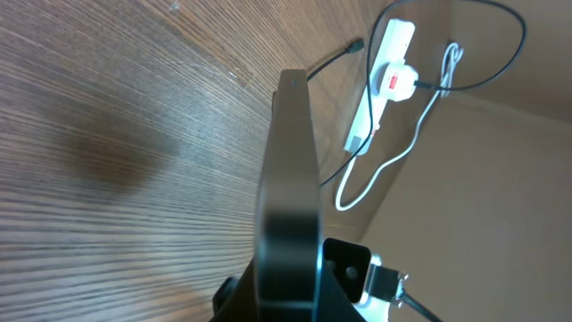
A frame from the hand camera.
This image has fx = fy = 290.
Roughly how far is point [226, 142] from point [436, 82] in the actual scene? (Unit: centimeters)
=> approximately 71.9 cm
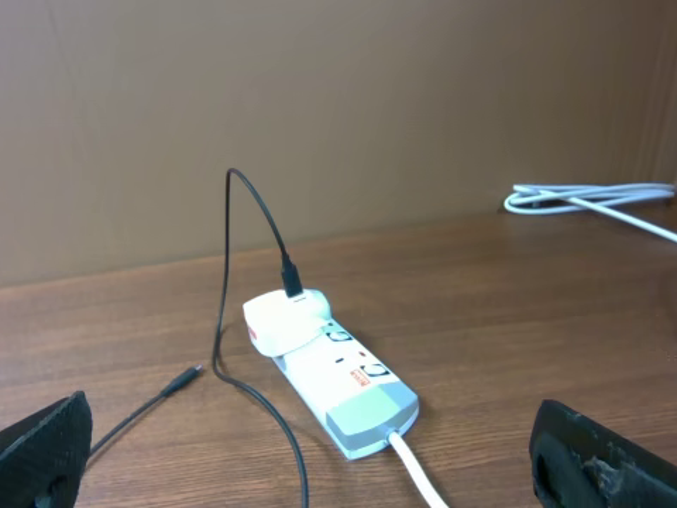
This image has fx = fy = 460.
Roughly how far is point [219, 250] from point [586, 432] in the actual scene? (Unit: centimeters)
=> approximately 59.4 cm
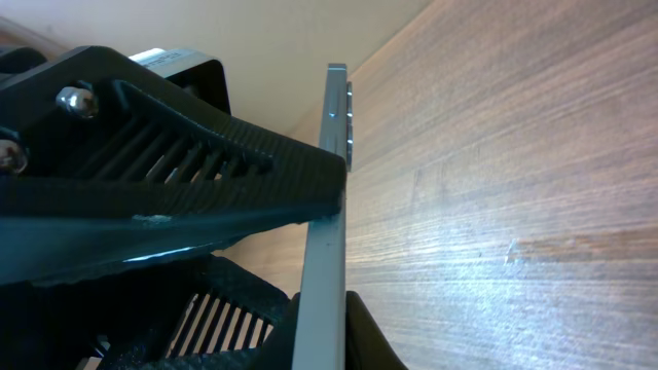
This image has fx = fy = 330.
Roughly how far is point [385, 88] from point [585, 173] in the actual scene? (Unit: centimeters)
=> approximately 32.6 cm
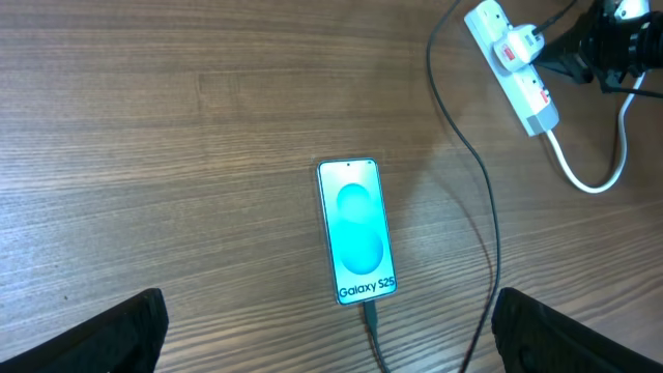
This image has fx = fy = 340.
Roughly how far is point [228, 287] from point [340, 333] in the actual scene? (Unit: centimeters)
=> approximately 11.8 cm
